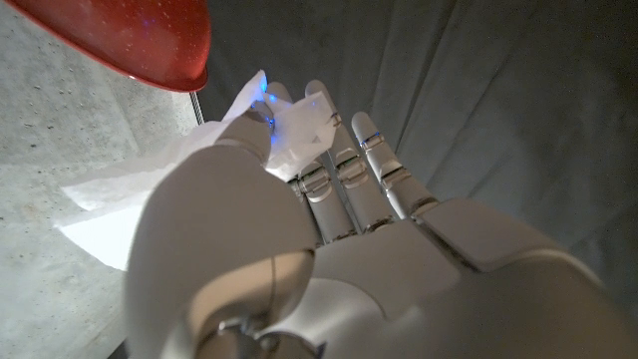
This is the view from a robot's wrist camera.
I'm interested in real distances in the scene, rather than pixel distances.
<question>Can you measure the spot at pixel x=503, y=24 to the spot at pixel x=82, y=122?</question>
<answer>37.7 in.</answer>
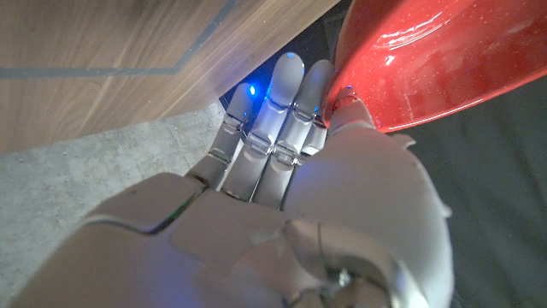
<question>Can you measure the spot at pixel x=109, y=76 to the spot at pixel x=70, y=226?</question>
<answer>10.4 in.</answer>
